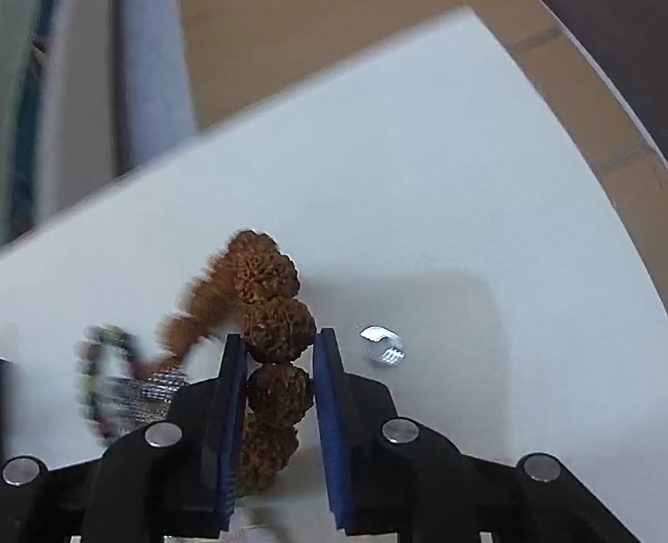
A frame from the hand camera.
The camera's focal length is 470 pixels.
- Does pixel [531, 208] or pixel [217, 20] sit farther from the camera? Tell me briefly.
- Looks like pixel [217, 20].
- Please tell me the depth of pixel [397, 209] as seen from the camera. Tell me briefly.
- About 7.1 inches from the camera.
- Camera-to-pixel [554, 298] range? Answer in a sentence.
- It's about 6.0 inches away.
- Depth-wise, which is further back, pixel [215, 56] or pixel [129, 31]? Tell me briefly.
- pixel [129, 31]
